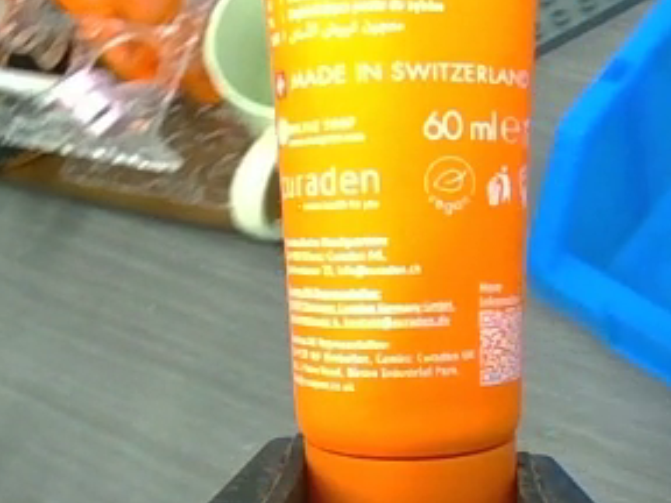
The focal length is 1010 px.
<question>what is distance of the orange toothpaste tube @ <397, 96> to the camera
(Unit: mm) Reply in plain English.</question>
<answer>Measured from the camera, the orange toothpaste tube @ <397, 96> is 118 mm away.</answer>
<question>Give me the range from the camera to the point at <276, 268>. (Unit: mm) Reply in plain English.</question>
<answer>The point at <276, 268> has a depth from the camera of 513 mm.</answer>
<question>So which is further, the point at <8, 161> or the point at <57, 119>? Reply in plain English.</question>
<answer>Seen from the camera, of the point at <8, 161> and the point at <57, 119> the further one is the point at <8, 161>.</answer>
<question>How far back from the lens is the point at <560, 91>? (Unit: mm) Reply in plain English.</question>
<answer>The z-distance from the camera to the point at <560, 91> is 515 mm.</answer>
